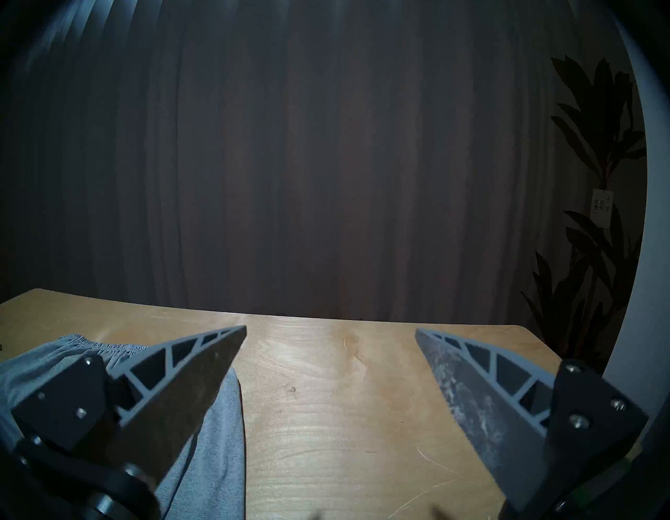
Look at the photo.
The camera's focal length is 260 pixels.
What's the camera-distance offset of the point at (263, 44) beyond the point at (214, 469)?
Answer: 74.4cm.
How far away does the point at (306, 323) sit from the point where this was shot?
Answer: 45.6cm.
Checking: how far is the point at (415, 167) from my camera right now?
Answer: 95.7cm.
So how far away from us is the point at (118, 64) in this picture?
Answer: 92.6cm.
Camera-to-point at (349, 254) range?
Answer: 109.4cm.
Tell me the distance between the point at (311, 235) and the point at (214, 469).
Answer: 94.8cm.
